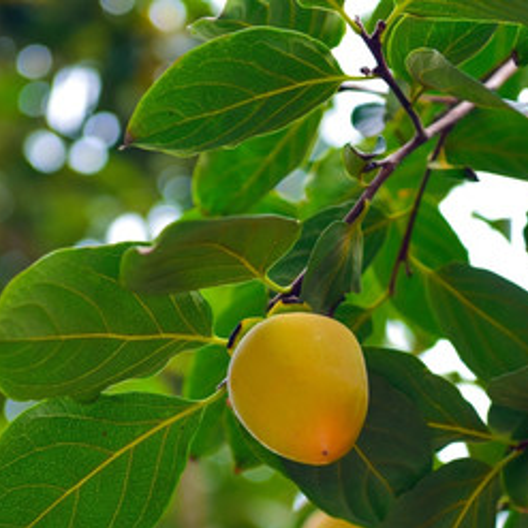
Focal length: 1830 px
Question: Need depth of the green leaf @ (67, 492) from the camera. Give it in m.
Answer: 0.773

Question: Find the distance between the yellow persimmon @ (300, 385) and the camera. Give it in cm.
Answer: 70.6

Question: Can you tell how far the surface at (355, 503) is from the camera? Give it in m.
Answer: 0.798

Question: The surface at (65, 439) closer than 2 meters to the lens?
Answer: yes

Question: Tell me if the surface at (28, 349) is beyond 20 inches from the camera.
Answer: yes

